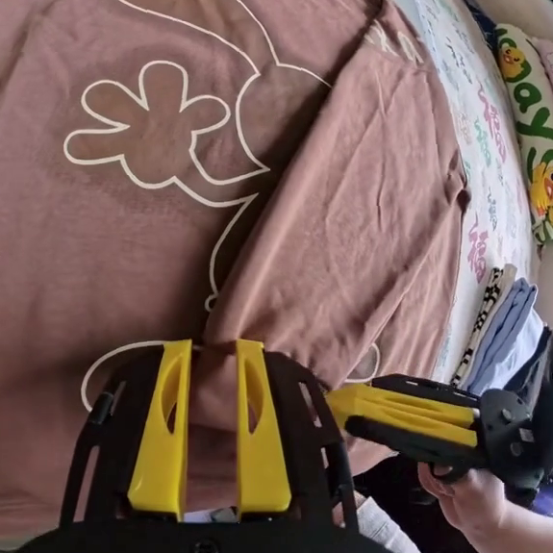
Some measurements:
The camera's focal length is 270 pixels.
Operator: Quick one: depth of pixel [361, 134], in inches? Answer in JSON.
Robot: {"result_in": 10.5}
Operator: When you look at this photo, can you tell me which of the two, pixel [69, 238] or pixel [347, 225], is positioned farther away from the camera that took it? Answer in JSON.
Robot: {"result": "pixel [347, 225]"}
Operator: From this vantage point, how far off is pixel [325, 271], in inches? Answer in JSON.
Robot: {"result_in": 9.6}
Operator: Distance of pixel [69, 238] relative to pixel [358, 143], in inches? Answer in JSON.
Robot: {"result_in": 10.6}
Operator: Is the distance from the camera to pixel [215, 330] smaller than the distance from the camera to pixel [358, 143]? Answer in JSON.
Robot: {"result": true}
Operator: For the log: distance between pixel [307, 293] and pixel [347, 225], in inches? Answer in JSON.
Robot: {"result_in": 3.2}
